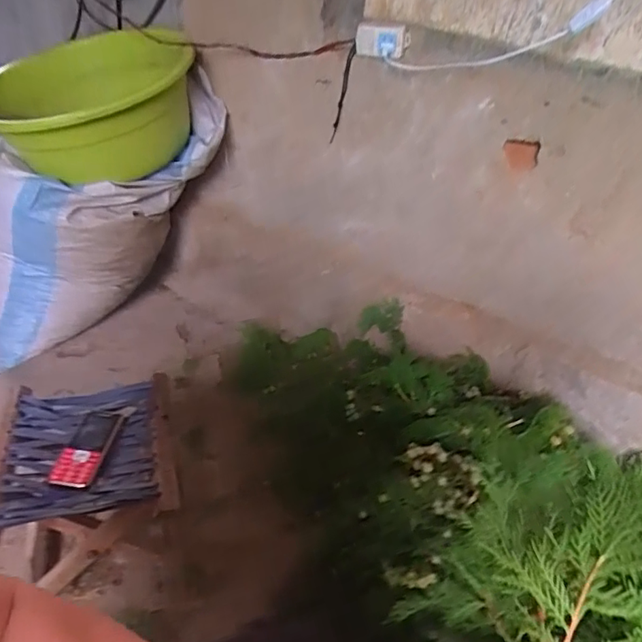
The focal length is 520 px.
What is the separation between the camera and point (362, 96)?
3.364 feet

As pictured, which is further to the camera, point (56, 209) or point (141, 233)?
point (141, 233)

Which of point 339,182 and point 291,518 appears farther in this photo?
point 339,182

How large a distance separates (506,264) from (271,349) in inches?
21.71

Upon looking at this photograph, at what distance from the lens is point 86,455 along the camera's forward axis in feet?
2.265

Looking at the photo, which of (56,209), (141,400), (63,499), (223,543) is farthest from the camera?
(56,209)

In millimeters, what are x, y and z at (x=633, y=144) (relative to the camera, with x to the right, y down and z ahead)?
(507, -286, 843)

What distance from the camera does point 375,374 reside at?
3.292 feet

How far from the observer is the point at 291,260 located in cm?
119.9

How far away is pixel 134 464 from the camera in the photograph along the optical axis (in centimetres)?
69.6

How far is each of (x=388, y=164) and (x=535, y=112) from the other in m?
0.296

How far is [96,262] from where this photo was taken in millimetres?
1084

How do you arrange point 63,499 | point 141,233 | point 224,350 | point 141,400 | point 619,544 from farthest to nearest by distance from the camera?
point 224,350, point 141,233, point 141,400, point 63,499, point 619,544

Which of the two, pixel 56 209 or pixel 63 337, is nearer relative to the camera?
pixel 56 209

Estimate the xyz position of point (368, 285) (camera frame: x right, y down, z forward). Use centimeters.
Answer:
(10.5, -7.9, 115.4)

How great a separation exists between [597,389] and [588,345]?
0.086 meters

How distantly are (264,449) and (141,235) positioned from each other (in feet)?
1.705

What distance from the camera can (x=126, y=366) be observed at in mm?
1179

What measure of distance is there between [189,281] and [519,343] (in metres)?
0.808

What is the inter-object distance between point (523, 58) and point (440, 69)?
13.9 centimetres

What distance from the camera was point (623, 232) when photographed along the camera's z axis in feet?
2.935

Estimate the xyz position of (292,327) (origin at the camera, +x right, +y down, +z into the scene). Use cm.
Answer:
(-6.9, 1.6, 127.5)

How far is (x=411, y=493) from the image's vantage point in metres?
0.736
